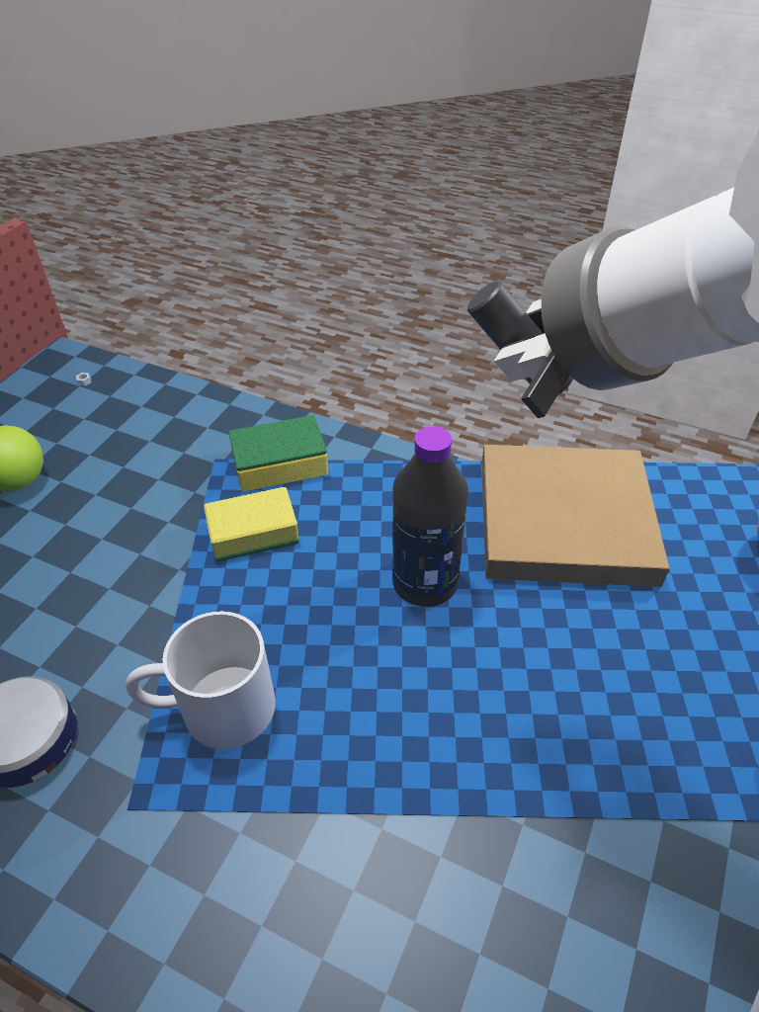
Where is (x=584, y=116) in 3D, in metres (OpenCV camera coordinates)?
(0.963, -1.830, 3.576)

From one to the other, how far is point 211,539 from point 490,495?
28.6cm

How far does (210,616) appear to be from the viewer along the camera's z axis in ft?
2.041

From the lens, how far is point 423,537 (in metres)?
0.657

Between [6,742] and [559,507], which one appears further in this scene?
[559,507]

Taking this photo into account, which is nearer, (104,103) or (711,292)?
(711,292)

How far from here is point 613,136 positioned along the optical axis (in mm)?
3402

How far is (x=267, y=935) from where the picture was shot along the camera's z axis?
537 mm

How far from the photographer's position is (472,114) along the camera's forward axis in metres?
3.605

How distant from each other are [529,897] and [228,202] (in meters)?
2.931

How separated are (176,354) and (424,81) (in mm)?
2257

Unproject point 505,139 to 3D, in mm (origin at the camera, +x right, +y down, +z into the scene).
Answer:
(561, -1629, 3389)

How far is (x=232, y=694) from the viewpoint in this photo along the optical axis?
22.70 inches

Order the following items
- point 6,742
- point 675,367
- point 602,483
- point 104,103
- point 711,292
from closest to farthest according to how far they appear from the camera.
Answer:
point 711,292
point 6,742
point 602,483
point 675,367
point 104,103

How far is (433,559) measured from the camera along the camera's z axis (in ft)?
2.226

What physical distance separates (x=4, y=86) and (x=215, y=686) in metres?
3.408

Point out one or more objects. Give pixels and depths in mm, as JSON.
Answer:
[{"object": "sponge", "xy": [251, 524], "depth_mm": 762}]

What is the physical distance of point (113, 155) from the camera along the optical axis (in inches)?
130.11
